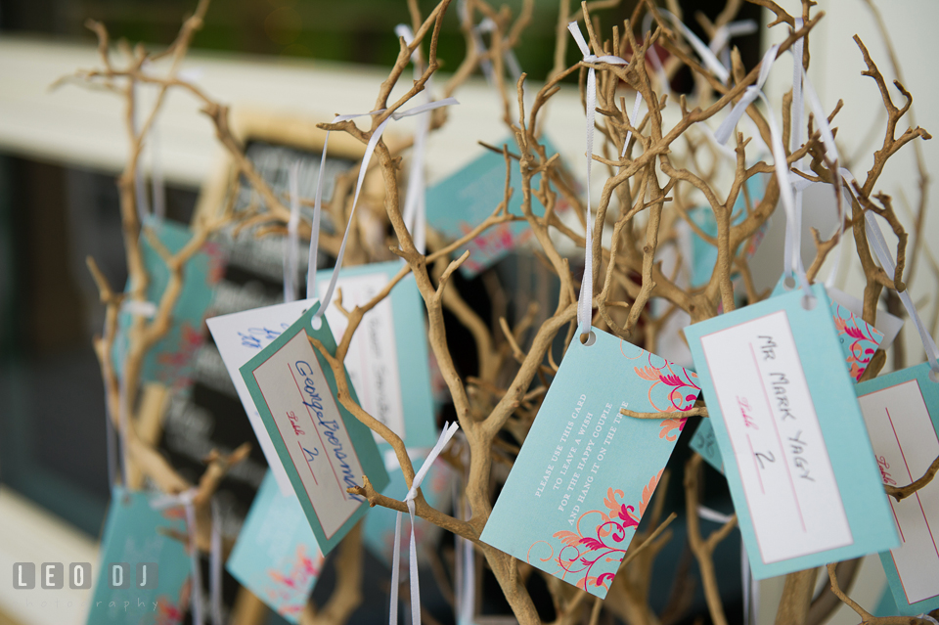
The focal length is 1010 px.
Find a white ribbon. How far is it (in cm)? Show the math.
Position in the image: (591, 115)
Edges: (579, 27), (585, 333)
Size in pixels = √((585 - 579)² + (333 - 27)²) = 306 px
Actual size ≈ 11.0 cm
Distance from the camera = focal length × actual size / size in pixels = 1010 × 11.0 / 306 = 36.3 cm
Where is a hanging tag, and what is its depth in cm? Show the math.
Position in the image: (790, 434)
Edges: (752, 305), (828, 560)
Size in pixels = √((828 - 752)² + (560 - 305)²) = 266 px
Actual size ≈ 8.9 cm
Distance from the camera = focal length × actual size / size in pixels = 1010 × 8.9 / 266 = 33.8 cm
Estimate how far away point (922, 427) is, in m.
0.38
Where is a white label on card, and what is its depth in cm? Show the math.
Position in the image: (776, 438)
Edges: (742, 323), (809, 552)
Size in pixels = √((809 - 742)² + (552 - 323)²) = 239 px
Actual size ≈ 8.0 cm
Distance from the camera = focal length × actual size / size in pixels = 1010 × 8.0 / 239 = 33.8 cm
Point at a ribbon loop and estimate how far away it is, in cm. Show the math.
Position in the image: (355, 196)
Edges: (312, 323), (394, 111)
Size in pixels = √((394 - 312)² + (323 - 111)²) = 227 px
Actual size ≈ 9.1 cm
Distance from the camera = focal length × actual size / size in pixels = 1010 × 9.1 / 227 = 40.5 cm
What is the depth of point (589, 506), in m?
0.37
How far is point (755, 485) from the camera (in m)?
0.35
